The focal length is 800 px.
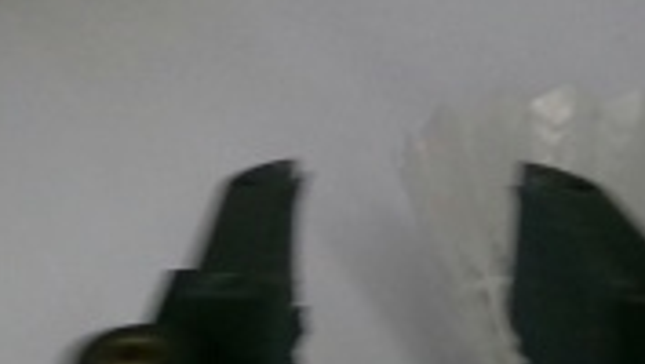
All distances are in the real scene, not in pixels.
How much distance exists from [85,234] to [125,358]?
0.14 meters

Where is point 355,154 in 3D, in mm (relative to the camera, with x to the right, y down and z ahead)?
(9, -7, 215)

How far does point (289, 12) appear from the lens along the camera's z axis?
24.6 cm

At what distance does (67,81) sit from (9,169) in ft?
0.11

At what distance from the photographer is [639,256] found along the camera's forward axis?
80mm

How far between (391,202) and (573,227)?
12.0 centimetres

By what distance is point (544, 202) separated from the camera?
0.09 metres

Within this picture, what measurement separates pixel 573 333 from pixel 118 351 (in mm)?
45

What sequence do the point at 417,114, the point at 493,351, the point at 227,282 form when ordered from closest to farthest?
the point at 227,282, the point at 493,351, the point at 417,114

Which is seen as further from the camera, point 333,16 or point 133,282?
point 333,16

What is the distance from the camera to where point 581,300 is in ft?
0.27

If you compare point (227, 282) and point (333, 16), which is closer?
point (227, 282)

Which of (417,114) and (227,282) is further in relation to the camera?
(417,114)

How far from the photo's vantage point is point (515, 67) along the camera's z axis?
0.745 feet

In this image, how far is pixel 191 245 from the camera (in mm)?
204

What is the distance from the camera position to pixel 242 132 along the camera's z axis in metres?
0.22

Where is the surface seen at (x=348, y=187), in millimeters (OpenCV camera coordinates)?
(7, 1, 210)

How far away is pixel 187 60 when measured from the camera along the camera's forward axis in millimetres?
238

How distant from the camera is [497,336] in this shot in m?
0.17

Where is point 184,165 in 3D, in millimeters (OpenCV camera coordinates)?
(-38, -5, 218)

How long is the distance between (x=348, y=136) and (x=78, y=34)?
9.5cm

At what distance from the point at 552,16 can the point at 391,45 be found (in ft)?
0.16

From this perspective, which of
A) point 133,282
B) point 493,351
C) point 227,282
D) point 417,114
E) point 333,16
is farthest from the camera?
point 333,16
